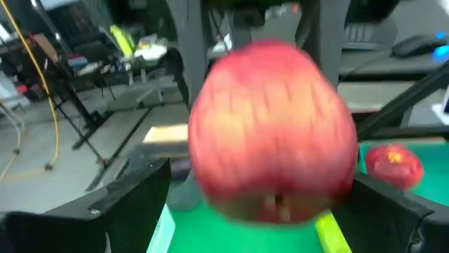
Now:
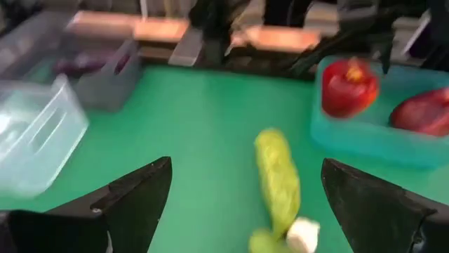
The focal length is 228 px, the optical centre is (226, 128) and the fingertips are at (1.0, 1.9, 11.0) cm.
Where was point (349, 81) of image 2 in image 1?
[392, 164]
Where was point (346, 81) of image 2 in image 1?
[390, 163]
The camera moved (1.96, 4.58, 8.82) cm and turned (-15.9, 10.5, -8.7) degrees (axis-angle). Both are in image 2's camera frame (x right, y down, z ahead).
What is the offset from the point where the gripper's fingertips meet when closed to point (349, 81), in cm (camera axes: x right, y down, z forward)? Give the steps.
In image 1: (392, 164)
Lens distortion: small
Corrected for the turn = (392, 164) rotated by (15.9, -10.5, 8.7) degrees = (331, 119)
Parallax in y = 119 - 81 = 38 px
Pixels from centre = 119 - 128 = -9 px
Depth = (focal length · move down - pixels from centre · move ahead) / parallax = (228 · 4.58 - (-9) · 8.82) / 38 = (1044.24 - (-79.38)) / 38 = 1123.62 / 38 = 29.6 cm
Right of the camera = (x - centre x) · depth / focal length = (349 - 226) · 29.6 / 228 = 16.0 cm
Down from the camera = (y - centre y) · depth / focal length = (81 - 128) · 29.6 / 228 = -6.1 cm
From the fingertips = (right, down, depth) - fingertips = (16.0, -6.1, 29.6) - (1.0, 1.9, 11.0) = (15.0, -8.0, 18.6) cm
If I closed now, would that point be between the fingertips? no
